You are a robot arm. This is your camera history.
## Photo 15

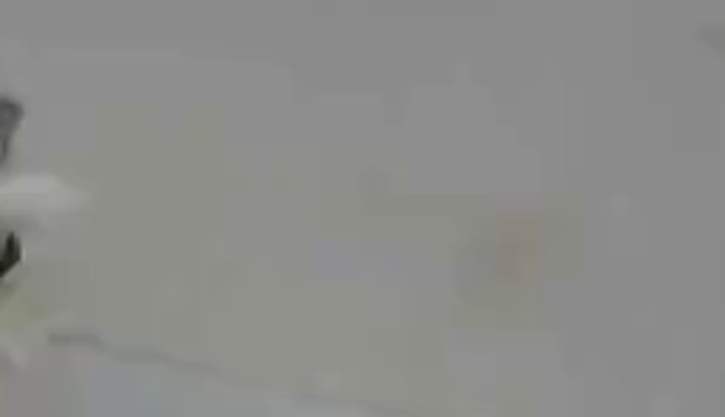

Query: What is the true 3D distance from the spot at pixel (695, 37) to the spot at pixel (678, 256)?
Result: 15.3 centimeters
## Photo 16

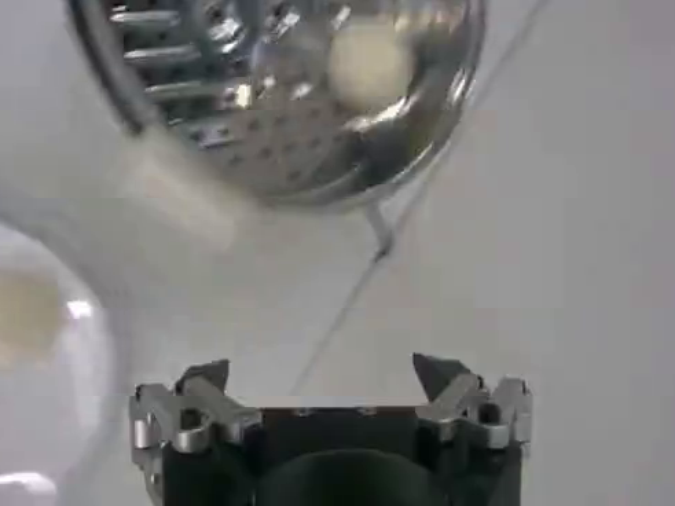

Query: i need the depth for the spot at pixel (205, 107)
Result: 32.3 centimeters
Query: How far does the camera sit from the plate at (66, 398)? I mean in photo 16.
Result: 42.4 centimeters
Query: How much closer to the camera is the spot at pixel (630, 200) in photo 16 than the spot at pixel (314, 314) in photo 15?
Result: 25.7 centimeters
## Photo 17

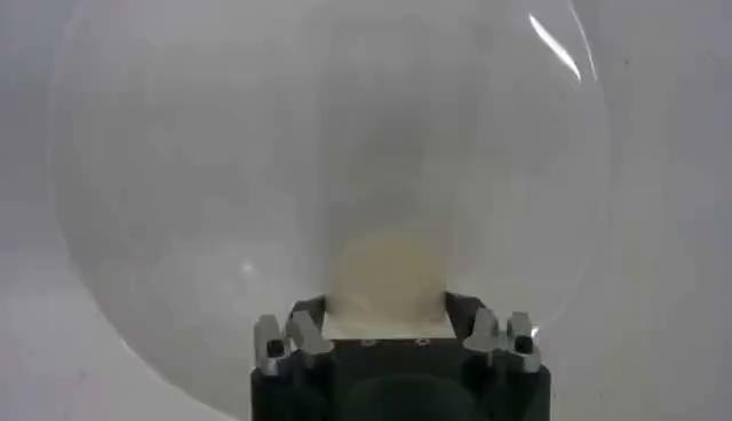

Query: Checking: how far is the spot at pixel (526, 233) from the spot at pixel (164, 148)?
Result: 22.2 centimeters
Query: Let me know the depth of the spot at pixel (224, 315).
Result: 21.3 centimeters
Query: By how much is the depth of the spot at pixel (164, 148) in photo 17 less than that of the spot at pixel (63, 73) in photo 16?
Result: 19.0 centimeters
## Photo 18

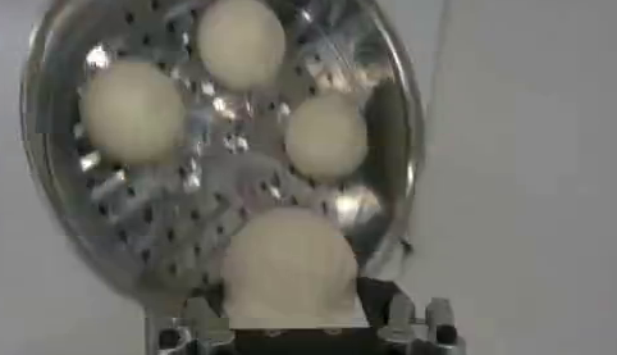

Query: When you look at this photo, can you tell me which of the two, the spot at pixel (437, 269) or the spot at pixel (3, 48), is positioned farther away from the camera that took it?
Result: the spot at pixel (437, 269)
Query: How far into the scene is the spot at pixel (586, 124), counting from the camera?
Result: 47.7 centimeters
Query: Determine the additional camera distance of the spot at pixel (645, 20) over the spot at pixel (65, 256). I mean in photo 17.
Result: 4.7 centimeters
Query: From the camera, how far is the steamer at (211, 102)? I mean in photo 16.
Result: 32.5 centimeters
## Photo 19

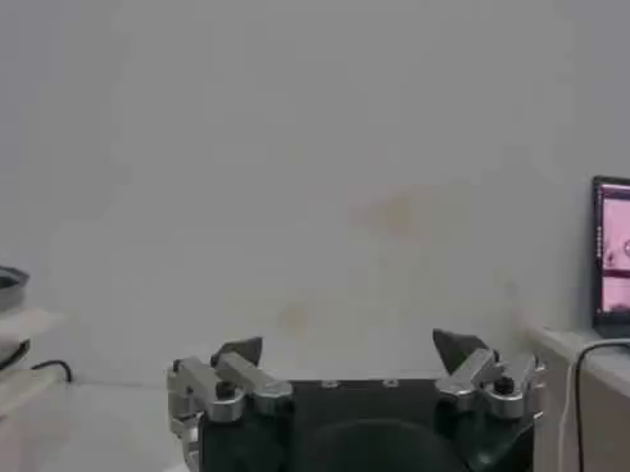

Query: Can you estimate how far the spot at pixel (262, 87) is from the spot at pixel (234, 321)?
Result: 37.8 centimeters
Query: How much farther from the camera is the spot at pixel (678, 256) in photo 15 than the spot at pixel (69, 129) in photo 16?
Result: 31.3 centimeters
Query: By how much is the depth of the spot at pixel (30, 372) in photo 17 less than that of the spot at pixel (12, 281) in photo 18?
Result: 18.2 centimeters
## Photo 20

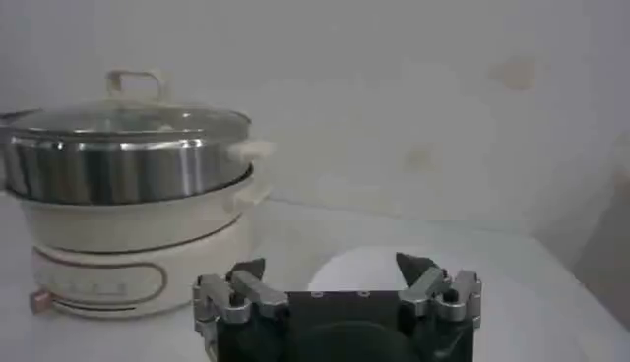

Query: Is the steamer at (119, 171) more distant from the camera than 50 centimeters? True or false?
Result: false
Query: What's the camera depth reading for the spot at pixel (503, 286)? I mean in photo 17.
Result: 24.8 centimeters
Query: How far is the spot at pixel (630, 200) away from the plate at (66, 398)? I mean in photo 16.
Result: 60.1 centimeters
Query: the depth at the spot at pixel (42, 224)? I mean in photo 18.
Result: 40.4 centimeters
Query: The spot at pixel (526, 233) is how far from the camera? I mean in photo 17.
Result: 24.4 centimeters
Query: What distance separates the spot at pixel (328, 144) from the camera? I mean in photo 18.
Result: 35.6 centimeters
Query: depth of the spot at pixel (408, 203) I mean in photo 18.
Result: 33.8 centimeters
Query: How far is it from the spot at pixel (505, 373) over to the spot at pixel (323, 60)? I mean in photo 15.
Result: 27.9 centimeters
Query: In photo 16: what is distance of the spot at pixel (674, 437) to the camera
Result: 44.5 centimeters
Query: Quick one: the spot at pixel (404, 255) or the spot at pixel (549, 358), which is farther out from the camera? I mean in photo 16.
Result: the spot at pixel (404, 255)
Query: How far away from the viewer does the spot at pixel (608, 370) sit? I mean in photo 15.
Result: 72.5 centimeters
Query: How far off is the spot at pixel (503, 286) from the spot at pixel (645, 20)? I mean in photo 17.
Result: 20.2 centimeters
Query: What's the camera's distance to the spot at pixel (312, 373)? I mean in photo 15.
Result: 73.4 centimeters
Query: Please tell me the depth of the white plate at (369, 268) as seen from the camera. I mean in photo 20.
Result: 48.7 centimeters
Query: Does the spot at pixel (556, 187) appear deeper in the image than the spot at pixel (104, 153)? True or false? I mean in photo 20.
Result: true
